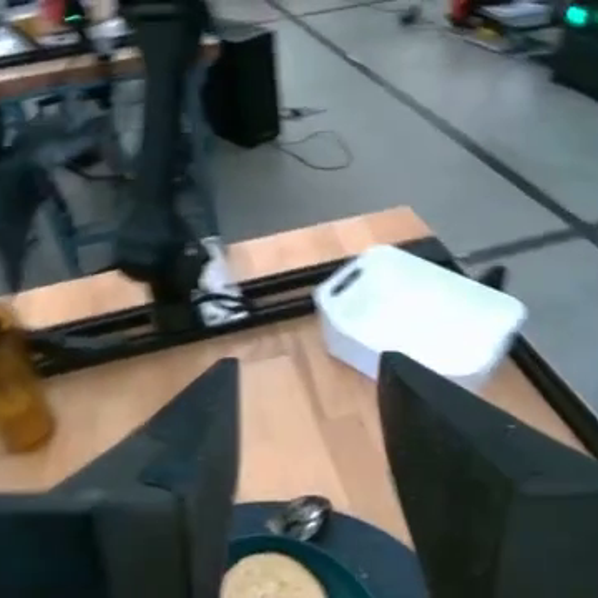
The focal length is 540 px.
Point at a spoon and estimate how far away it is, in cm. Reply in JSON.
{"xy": [301, 520], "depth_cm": 48.3}
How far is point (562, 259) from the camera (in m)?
2.001
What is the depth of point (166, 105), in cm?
55.8
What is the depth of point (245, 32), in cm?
283.9
